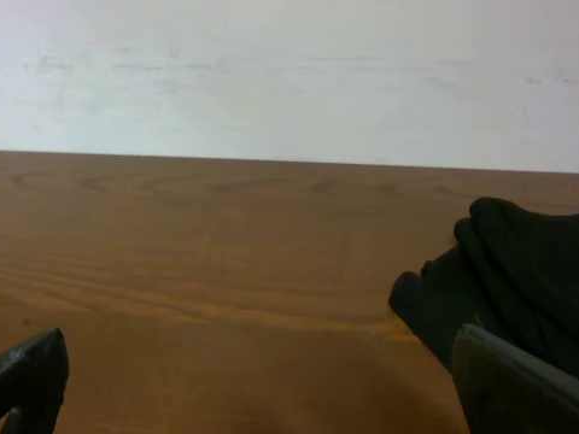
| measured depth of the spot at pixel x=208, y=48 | 52.7 centimeters |
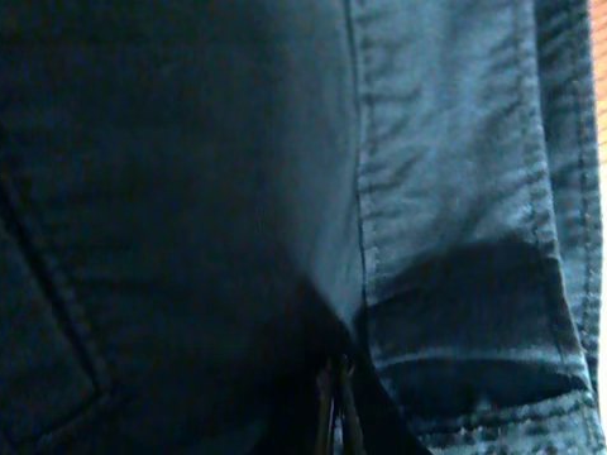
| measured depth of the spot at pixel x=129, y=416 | 9.8 centimeters |
